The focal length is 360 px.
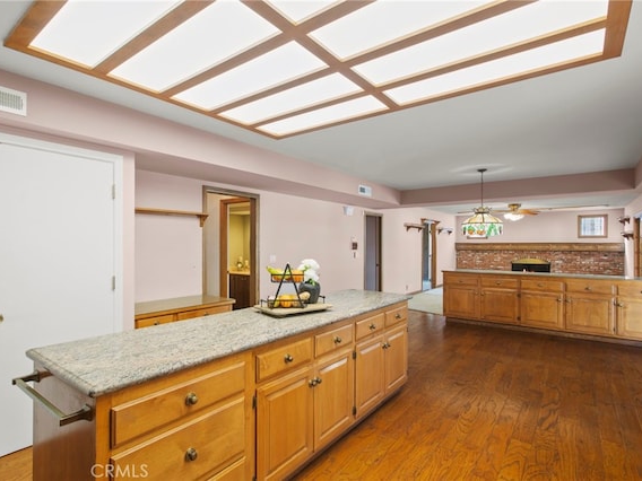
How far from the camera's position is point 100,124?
2.51 m

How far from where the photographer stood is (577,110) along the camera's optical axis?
2.75 metres

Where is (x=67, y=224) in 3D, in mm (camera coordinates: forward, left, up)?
(2496, 1811, 118)

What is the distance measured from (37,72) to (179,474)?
2.38 meters

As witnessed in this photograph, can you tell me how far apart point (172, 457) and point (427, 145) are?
338 cm

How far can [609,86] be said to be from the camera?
2.34 meters

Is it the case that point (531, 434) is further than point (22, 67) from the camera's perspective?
Yes

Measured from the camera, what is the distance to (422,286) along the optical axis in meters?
9.93

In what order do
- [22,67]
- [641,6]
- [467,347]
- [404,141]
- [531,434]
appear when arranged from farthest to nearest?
1. [467,347]
2. [404,141]
3. [531,434]
4. [22,67]
5. [641,6]

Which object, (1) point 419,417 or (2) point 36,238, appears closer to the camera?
(2) point 36,238

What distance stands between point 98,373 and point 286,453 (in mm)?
1122

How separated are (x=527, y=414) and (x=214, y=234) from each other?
13.3 feet

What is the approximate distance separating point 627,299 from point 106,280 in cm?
616

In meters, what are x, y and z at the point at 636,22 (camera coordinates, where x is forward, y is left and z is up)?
(1.65, -1.43, 0.99)

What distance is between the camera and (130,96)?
8.06 feet

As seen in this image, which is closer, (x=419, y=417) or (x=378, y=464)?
(x=378, y=464)

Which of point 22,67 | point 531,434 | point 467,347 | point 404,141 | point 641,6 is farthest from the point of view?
point 467,347

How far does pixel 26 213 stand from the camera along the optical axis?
232 cm

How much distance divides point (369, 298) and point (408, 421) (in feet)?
3.25

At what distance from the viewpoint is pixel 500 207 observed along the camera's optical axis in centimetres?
940

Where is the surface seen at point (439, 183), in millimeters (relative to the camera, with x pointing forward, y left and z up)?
(5893, -1936, 940)

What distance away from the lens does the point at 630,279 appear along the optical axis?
15.9 ft

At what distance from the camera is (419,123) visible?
9.95 ft
